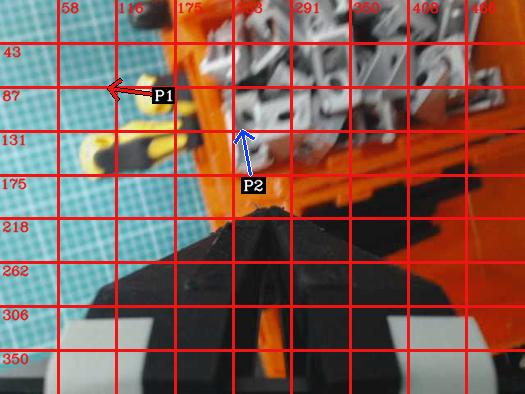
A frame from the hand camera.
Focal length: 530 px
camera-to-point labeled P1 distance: 0.498 metres
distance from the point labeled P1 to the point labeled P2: 0.257 metres
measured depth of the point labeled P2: 0.288 metres
